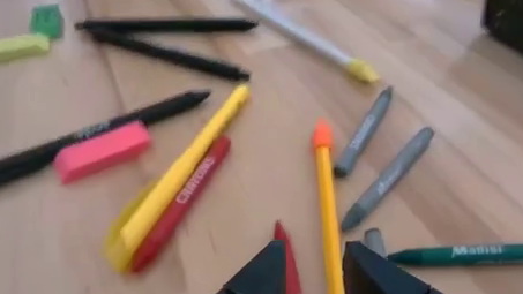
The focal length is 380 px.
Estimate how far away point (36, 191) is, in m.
0.189
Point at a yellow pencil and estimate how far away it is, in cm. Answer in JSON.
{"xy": [326, 195], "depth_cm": 18.1}
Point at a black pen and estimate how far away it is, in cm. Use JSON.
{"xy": [2, 171], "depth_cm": 19.0}
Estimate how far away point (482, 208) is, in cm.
18.5
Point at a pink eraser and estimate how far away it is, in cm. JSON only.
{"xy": [113, 148], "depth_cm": 20.1}
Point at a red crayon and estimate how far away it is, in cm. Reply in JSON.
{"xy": [172, 217], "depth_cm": 17.1}
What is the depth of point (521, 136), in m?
0.221
